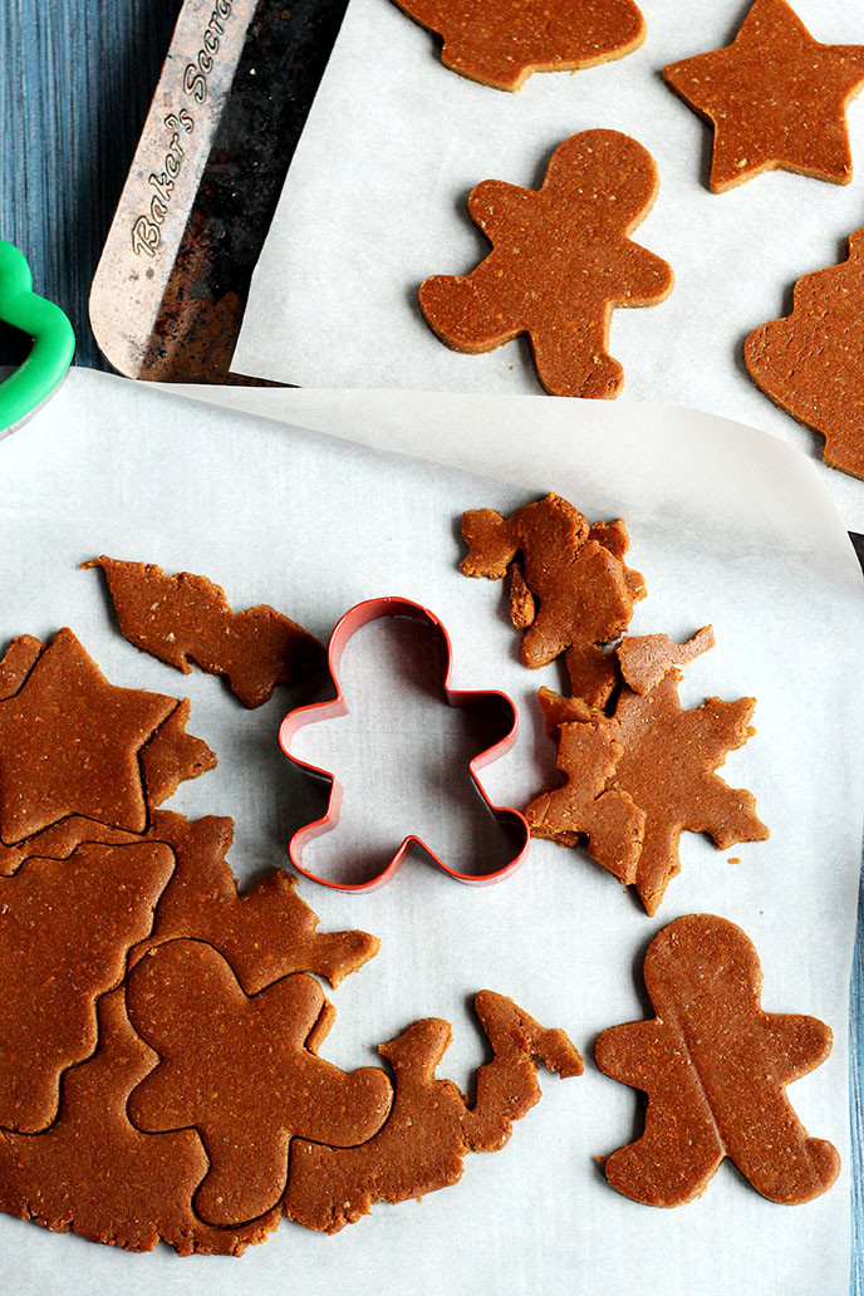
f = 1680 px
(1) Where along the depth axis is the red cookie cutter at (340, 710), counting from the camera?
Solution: About 49.6 cm.
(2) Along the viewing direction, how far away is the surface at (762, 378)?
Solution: Depth: 51.3 cm.
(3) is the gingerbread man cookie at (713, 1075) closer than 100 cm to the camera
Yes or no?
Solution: yes
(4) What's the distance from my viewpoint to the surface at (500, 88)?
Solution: It's 53.1 cm away.
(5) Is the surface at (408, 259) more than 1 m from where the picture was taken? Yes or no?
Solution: no
